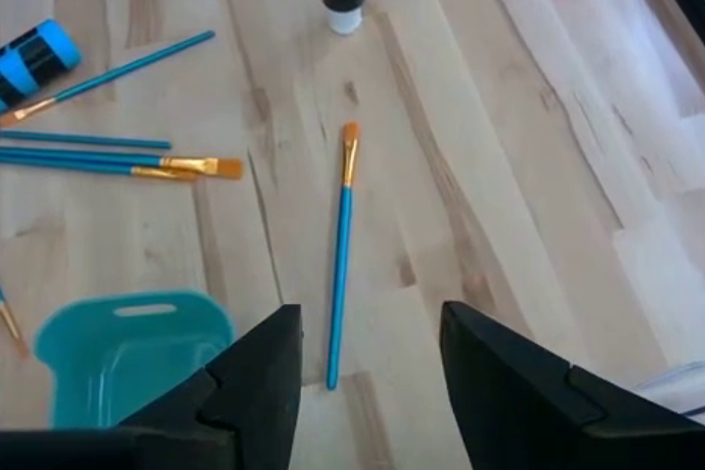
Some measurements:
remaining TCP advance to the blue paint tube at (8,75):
26.9 centimetres
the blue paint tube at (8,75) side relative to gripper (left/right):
Left
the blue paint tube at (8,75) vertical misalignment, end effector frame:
Up: 4.6 centimetres
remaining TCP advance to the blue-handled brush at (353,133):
26.5 centimetres
